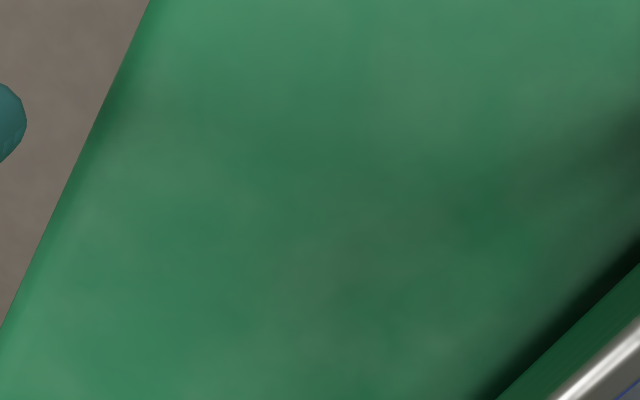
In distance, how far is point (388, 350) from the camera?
19.1 centimetres

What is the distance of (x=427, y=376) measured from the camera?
196 mm

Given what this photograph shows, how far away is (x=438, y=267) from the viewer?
17.6 cm

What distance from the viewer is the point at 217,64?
148 mm

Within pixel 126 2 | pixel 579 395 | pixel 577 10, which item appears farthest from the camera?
pixel 126 2

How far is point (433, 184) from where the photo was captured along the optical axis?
0.534 feet

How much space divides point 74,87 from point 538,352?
0.938m

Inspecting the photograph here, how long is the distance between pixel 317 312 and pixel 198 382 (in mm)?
54

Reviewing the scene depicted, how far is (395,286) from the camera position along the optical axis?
17.9 centimetres

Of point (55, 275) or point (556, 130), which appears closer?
point (556, 130)

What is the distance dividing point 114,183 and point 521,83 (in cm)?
12.0

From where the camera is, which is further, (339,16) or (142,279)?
(142,279)

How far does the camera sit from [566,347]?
17.1cm

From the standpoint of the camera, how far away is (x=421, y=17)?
0.465 feet

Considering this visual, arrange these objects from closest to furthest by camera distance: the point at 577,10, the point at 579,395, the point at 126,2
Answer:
the point at 577,10, the point at 579,395, the point at 126,2

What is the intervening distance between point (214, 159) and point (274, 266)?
4.0 centimetres

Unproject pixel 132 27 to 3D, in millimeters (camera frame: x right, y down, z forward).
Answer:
(-308, -283, 899)

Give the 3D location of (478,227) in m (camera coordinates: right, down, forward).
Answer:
(0.049, 0.008, 0.169)

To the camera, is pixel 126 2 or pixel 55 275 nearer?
pixel 55 275

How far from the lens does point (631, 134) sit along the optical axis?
0.155 metres

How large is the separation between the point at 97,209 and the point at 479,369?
5.52 inches

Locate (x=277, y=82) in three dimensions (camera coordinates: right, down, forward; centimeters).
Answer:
(-1.2, -3.2, 15.0)

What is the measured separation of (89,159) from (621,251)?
0.167m
